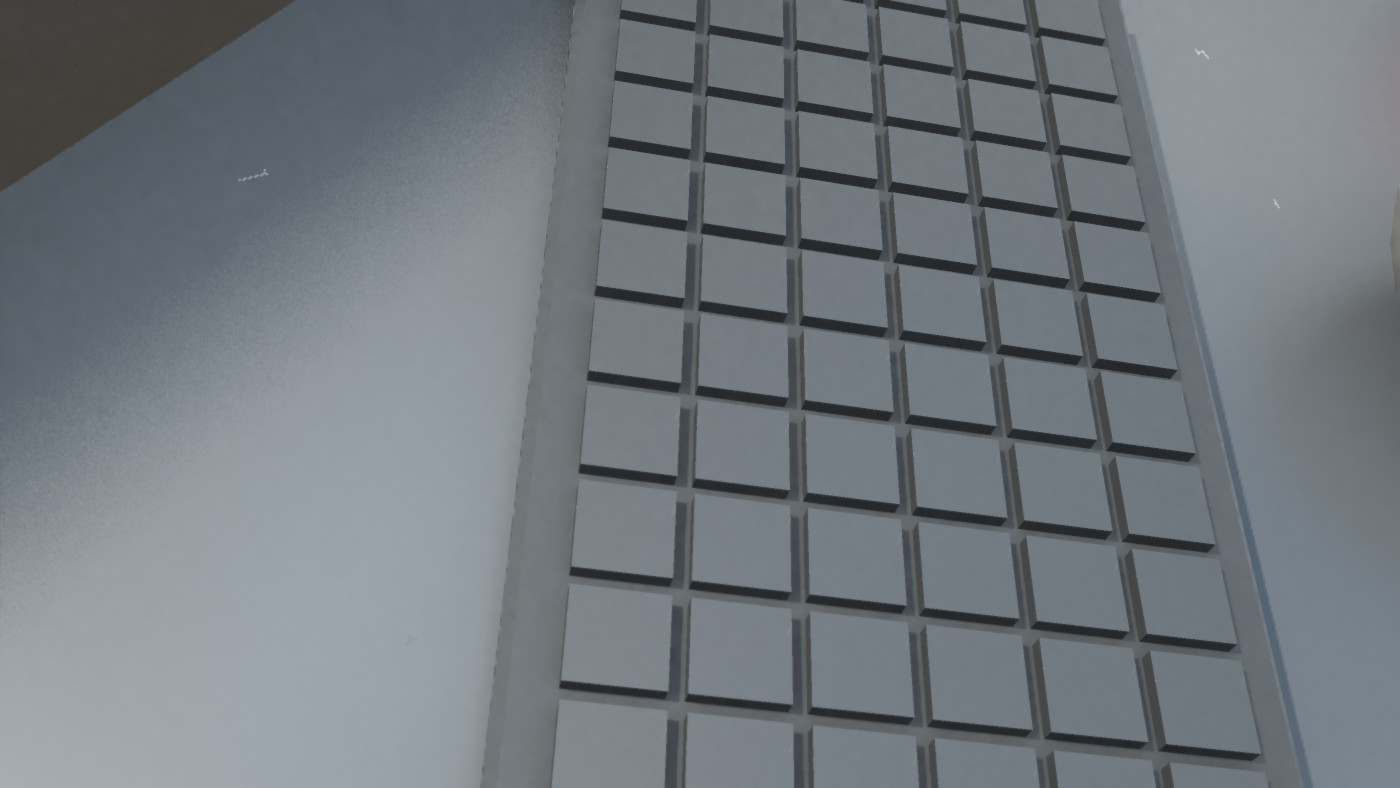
The spot at pixel (520,428) or the spot at pixel (1090,783), which one's closer?
The spot at pixel (1090,783)

I want to know how far the spot at pixel (841,546) is from the camera.
0.231 m

Judging by depth only, is the spot at pixel (537,454) nearer to the viewer than the spot at pixel (530,295)?
Yep

